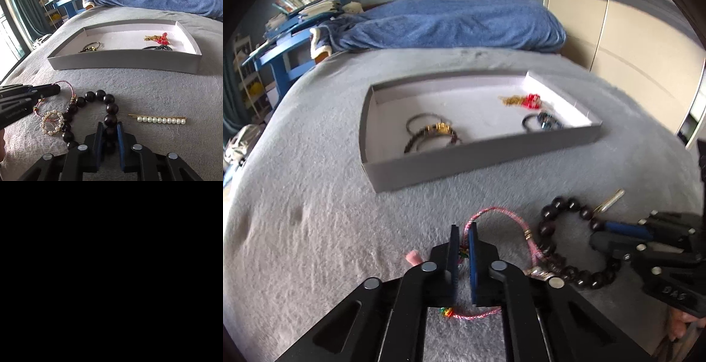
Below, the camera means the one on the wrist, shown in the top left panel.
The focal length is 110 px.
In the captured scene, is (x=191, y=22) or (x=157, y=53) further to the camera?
(x=191, y=22)

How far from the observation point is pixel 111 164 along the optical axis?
92mm

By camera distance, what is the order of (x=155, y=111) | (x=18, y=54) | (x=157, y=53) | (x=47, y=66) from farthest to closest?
(x=18, y=54) → (x=47, y=66) → (x=157, y=53) → (x=155, y=111)

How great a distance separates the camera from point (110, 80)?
175 mm

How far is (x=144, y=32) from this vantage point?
275 millimetres

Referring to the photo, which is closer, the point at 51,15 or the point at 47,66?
the point at 47,66

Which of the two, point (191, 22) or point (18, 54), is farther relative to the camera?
point (18, 54)

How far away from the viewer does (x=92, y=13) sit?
66.2 cm

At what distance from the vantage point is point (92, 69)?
20.4 centimetres

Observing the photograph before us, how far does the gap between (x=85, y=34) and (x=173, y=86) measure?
0.32 m

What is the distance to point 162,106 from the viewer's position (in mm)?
125

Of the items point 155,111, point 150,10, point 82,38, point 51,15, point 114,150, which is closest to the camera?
point 114,150

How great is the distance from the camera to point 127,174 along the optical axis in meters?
0.08

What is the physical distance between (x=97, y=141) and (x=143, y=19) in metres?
0.32

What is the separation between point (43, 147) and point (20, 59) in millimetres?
2128

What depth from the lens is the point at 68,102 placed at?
16.3cm

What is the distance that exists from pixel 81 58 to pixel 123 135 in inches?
5.94

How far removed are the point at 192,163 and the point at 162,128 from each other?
52 mm

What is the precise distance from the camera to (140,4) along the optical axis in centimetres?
69.5

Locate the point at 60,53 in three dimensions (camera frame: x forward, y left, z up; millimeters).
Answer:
(253, 124, 93)

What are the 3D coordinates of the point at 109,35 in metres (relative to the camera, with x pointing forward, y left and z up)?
(0.303, 0.004, 0.159)

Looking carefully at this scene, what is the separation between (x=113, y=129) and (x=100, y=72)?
0.11 meters

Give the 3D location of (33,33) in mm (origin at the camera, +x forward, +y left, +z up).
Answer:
(1379, 1266, 968)
